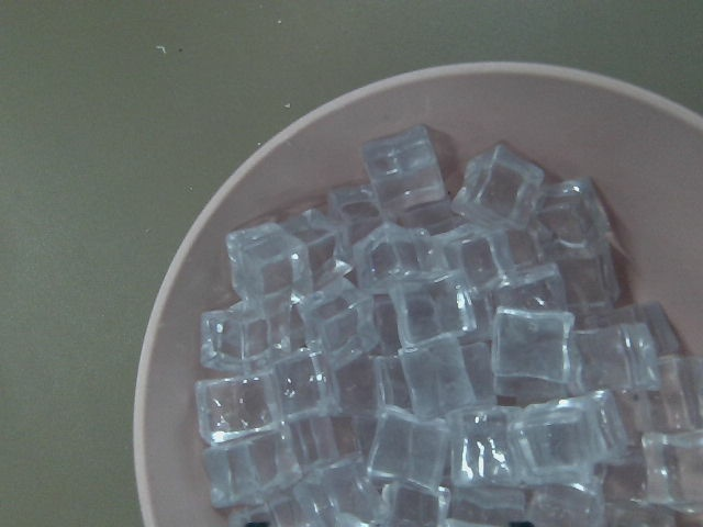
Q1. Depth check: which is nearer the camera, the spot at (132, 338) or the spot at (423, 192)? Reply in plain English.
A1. The spot at (423, 192), I think.

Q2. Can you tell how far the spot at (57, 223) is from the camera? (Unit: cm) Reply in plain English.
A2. About 28.1 cm.

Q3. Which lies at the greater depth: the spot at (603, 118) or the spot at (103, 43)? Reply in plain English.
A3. The spot at (103, 43) is further.

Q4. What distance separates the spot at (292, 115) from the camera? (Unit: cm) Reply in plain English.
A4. Around 26.7 cm.

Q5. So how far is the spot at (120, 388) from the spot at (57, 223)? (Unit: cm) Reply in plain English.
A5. Best guess: 9.9 cm.

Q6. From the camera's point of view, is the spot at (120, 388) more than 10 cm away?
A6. yes

